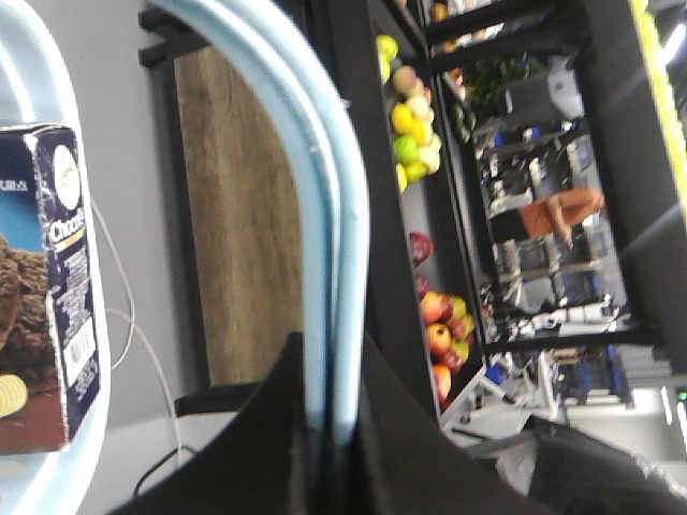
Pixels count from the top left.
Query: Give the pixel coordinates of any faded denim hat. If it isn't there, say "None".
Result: None
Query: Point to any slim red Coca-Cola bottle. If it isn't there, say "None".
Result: None
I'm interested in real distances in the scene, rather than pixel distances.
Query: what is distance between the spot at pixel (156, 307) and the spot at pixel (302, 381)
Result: About 1445mm, straight-line.
